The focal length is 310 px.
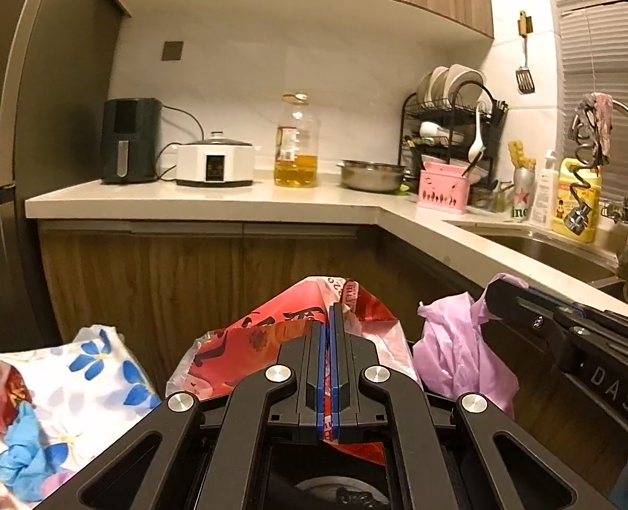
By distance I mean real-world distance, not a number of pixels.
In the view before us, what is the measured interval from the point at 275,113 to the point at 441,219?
83.6 cm

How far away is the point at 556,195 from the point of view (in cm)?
69.6

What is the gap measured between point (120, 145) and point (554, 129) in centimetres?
142.9

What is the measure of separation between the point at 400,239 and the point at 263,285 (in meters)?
0.367

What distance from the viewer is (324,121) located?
4.056 ft

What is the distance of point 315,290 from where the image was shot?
13.3 centimetres

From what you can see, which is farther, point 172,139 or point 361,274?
point 172,139

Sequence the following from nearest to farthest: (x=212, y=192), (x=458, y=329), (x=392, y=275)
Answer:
(x=458, y=329), (x=392, y=275), (x=212, y=192)

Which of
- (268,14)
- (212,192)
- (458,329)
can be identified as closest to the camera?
(458,329)

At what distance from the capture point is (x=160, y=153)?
3.382 feet

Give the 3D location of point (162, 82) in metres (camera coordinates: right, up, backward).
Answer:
(-0.639, 0.699, -1.028)

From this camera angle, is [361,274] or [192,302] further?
[361,274]

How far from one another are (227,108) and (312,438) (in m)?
1.286

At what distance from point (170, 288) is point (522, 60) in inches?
55.22

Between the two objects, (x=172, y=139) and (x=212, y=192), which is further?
(x=172, y=139)

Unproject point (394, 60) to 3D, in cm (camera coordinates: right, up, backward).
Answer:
(36.9, 89.7, -120.3)

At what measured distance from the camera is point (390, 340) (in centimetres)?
14.8

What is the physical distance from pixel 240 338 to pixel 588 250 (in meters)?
0.885

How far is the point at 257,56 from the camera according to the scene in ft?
3.565

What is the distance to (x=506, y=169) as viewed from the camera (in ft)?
3.208

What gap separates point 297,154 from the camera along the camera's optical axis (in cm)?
103.4

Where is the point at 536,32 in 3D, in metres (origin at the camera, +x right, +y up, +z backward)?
(0.803, 0.801, -0.685)

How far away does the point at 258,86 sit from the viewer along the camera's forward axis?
1.130 metres
